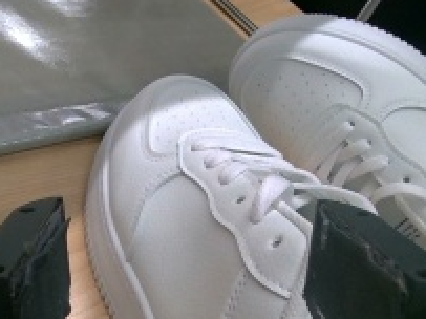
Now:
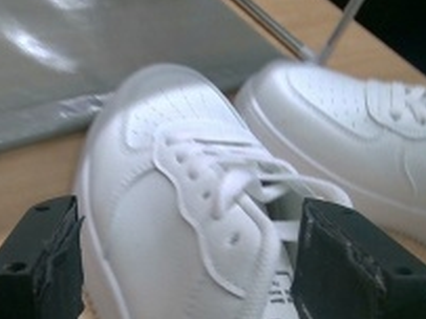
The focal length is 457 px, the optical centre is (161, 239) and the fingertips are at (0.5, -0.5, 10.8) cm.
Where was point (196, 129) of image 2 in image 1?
[219, 137]
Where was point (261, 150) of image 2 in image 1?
[282, 160]
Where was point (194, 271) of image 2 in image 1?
[233, 273]
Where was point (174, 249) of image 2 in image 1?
[208, 252]
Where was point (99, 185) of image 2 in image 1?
[121, 189]
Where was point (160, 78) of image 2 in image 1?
[177, 88]
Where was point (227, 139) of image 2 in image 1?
[251, 149]
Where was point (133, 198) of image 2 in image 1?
[159, 201]
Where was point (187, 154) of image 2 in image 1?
[216, 161]
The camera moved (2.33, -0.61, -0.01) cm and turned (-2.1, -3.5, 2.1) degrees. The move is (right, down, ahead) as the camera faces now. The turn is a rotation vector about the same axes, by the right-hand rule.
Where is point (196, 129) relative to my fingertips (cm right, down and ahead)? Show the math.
In image 1: (219, 137)
Lens distortion: small
Corrected for the turn = (219, 137) rotated by (2.1, 3.5, -2.1) degrees = (244, 116)
Shift in x = 244 - 196 = 48 px
Pixels from centre = 244 - 161 = 83 px
Depth = (focal length * move right - pixels from centre * move ahead) / shift = (457 * 2.33 - 83 * (-0.01)) / 48 = (1064.81 - (-0.83)) / 48 = 1065.64 / 48 = 22.2 cm
Right of the camera = (x - centre x) * depth / focal length = (196 - 161) * 22.2 / 457 = 1.7 cm
Down from the camera = (y - centre y) * depth / focal length = (129 - 239) * 22.2 / 457 = -5.3 cm
Offset = (right, down, depth) - fingertips = (1.7, -5.3, 22.2) - (0.5, -0.5, 10.8) = (1.2, -4.8, 11.4) cm
If I closed now, would that point be between the fingertips? no
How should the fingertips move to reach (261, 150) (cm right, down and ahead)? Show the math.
In image 1: (282, 160)
Lens distortion: small
Corrected for the turn = (282, 160) rotated by (2.1, 3.5, -2.1) degrees = (310, 136)
Shift in x = 310 - 261 = 49 px
Pixels from centre = 310 - 161 = 149 px
Depth = (focal length * move right - pixels from centre * move ahead) / shift = (457 * 2.33 - 149 * (-0.01)) / 49 = (1064.81 - (-1.49)) / 49 = 1066.3 / 49 = 21.8 cm
Right of the camera = (x - centre x) * depth / focal length = (261 - 161) * 21.8 / 457 = 4.8 cm
Down from the camera = (y - centre y) * depth / focal length = (150 - 239) * 21.8 / 457 = -4.2 cm
Offset = (right, down, depth) - fingertips = (4.8, -4.2, 21.8) - (0.5, -0.5, 10.8) = (4.3, -3.7, 11.0) cm
If I closed now, would that point be between the fingertips? no
